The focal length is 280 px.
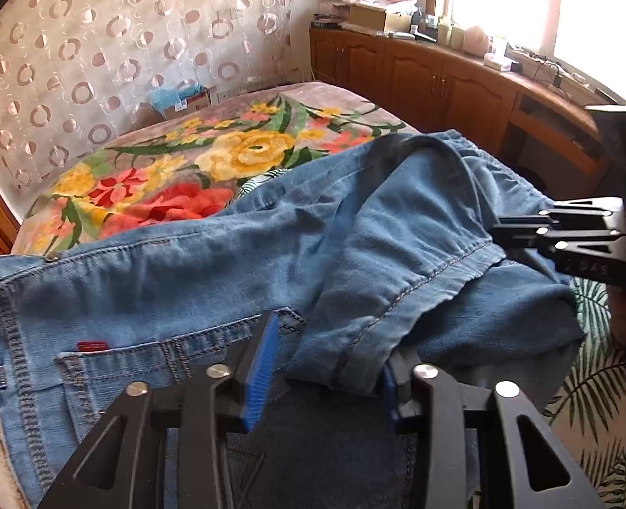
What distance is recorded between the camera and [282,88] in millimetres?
1122

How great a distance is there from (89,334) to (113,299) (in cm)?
2.6

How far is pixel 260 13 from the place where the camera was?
1227 mm

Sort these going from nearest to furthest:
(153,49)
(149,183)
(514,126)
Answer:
(149,183), (514,126), (153,49)

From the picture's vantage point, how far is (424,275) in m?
0.123

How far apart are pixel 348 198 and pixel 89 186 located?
0.932 meters

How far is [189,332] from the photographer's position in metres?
0.131

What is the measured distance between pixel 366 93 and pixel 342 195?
1.591m

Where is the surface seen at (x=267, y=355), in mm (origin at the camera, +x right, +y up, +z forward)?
(-16, -34, 90)

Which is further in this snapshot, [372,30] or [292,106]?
[372,30]

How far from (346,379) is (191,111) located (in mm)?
1610

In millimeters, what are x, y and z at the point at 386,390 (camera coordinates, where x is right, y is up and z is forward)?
(22, -41, 75)

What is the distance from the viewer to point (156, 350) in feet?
0.401

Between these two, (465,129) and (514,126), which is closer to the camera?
(514,126)

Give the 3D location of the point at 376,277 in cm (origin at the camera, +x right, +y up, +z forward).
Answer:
(2.8, -1.0, 12.3)

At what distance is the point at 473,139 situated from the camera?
1082 millimetres

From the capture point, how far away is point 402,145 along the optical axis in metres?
0.223

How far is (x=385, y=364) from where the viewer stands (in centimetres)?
8.5

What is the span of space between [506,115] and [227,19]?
1603 millimetres

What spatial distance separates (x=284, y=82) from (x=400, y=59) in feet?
2.788

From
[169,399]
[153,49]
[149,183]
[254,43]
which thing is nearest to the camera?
[169,399]

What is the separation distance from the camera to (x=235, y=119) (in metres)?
0.924
